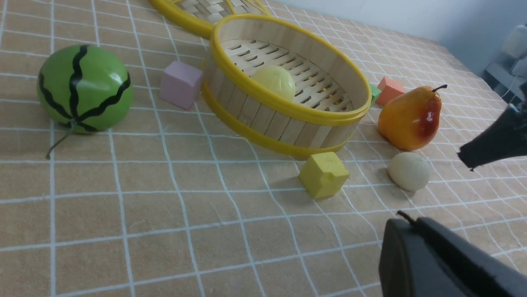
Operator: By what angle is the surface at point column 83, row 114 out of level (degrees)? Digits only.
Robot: 80
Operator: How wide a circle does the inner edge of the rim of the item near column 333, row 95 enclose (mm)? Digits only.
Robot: 211
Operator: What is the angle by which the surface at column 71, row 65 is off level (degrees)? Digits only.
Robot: 32
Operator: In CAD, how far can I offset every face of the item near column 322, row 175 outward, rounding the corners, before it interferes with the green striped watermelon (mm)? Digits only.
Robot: 184
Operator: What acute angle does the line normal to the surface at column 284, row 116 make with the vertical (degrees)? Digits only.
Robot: 87
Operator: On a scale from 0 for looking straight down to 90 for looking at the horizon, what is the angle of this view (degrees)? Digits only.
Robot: 52
